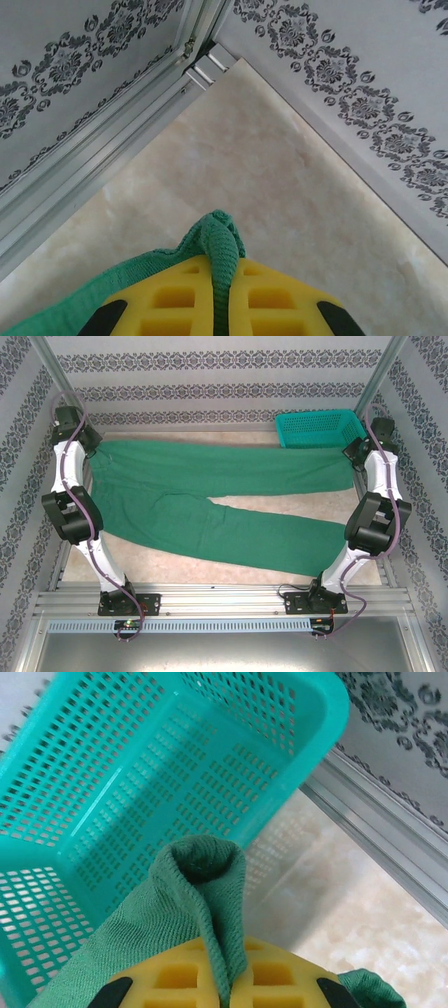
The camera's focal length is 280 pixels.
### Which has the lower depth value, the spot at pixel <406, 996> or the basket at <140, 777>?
The spot at pixel <406, 996>

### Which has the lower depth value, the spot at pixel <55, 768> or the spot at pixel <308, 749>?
The spot at pixel <308, 749>

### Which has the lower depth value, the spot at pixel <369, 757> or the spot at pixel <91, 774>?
The spot at pixel <369, 757>

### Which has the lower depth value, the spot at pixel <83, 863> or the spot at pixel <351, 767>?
The spot at pixel <351, 767>

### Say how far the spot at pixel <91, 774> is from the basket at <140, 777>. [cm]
5.9 centimeters

